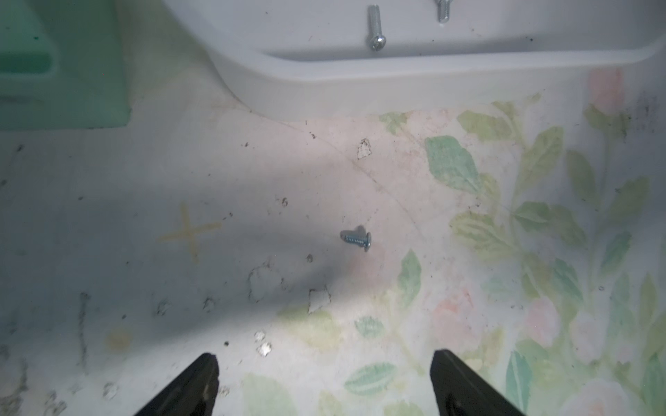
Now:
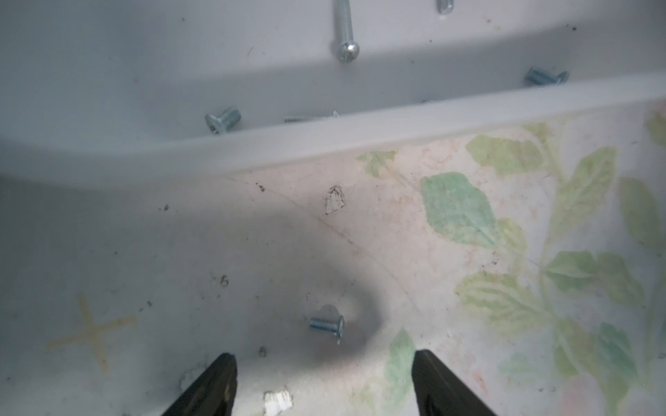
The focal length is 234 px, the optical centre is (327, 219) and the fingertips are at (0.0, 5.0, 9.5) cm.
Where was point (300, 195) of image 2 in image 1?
[340, 143]
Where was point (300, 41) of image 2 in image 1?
[345, 34]
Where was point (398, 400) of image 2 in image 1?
[407, 305]
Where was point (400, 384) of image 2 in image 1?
[409, 293]
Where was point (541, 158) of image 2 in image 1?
[510, 131]
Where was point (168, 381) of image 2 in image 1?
[241, 275]
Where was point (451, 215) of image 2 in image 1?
[446, 167]
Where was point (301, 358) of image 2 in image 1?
[338, 265]
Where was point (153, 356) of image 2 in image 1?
[232, 254]
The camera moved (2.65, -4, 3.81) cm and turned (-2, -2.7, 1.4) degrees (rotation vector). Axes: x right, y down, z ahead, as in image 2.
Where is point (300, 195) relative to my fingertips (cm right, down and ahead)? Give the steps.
In image 1: (340, 143)
Lens distortion: small
Without the rotation = (340, 143) rotated by (2, 2.7, -1.4) degrees = (349, 133)
Shift in y = 133 - 195 = -62 px
Pixels from centre = 133 - 219 = -86 px
Depth = (focal length * move down - pixels from centre * move ahead) / shift = (234 * (-4) - (-86) * 3.81) / (-62) = (-936 - (-327.66)) / (-62) = -608.34 / (-62) = 9.8 cm
Right of the camera = (x - centre x) * depth / focal length = (300 - 327) * 9.8 / 234 = -1.1 cm
Down from the camera = (y - centre y) * depth / focal length = (195 - 219) * 9.8 / 234 = -1.0 cm
From the fingertips = (right, down, depth) - fingertips = (-1.1, -1.0, 9.8) - (0.0, 5.0, 9.5) = (-1.1, -6.0, 0.3) cm
Would closing now pinch that exact spot? no
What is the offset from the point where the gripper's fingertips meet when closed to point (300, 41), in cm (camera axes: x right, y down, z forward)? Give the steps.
In image 1: (345, 34)
Lens distortion: small
Without the rotation = (345, 34) rotated by (2, 2.7, -1.4) degrees = (352, 19)
Shift in x = 352 - 300 = 52 px
Pixels from centre = 352 - 327 = 25 px
Depth = (focal length * move right - pixels from centre * move ahead) / shift = (234 * 2.65 - 25 * 3.81) / 52 = (620.1 - 95.25) / 52 = 524.85 / 52 = 10.1 cm
Right of the camera ≈ -1.1 cm
Down from the camera ≈ -7.2 cm
From the fingertips = (right, down, depth) - fingertips = (-1.1, -7.2, 10.1) - (0.0, 5.0, 9.5) = (-1.1, -12.2, 0.6) cm
Would closing now pinch that exact spot? no
